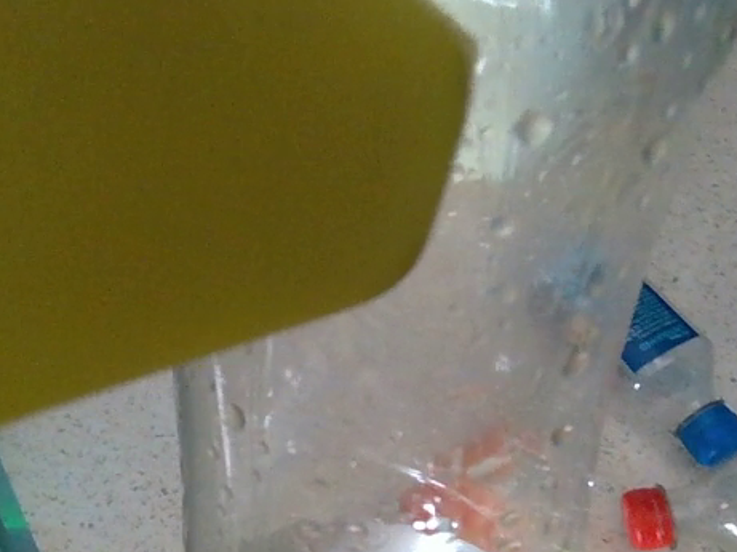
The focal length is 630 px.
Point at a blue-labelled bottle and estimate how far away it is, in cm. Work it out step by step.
Location: (667, 356)
Edge pixels: (635, 395), (712, 360)
Size in the image = √((712 - 635)² + (395 - 360)²) = 85 px
Physical size ≈ 4.4 cm
Depth = focal length · physical size / size in the image = 630 · 4.4 / 85 = 32.6 cm
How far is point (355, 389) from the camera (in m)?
0.060
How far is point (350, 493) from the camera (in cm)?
6.1
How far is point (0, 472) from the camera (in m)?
0.447
